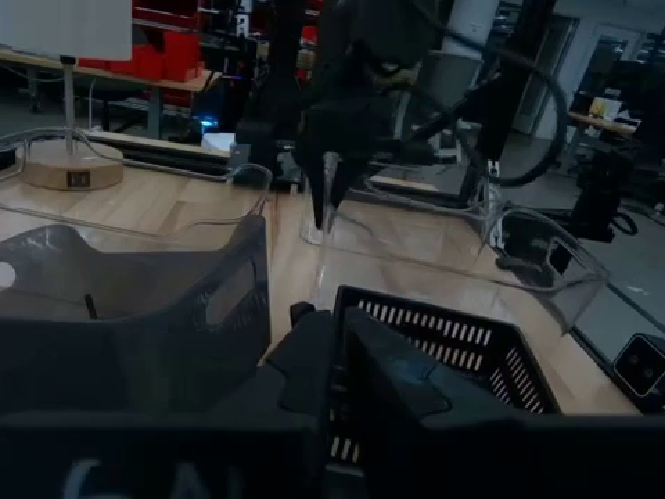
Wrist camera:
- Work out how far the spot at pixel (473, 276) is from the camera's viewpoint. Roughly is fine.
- 0.59 m
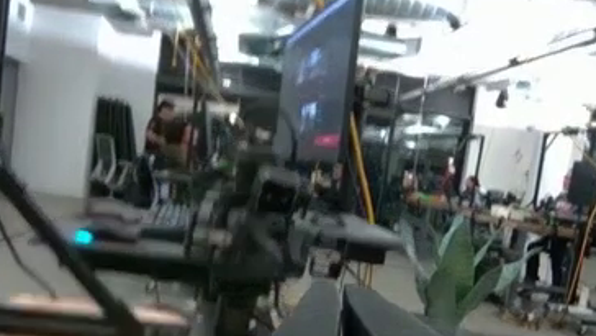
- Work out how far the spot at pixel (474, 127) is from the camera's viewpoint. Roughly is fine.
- 4.90 m
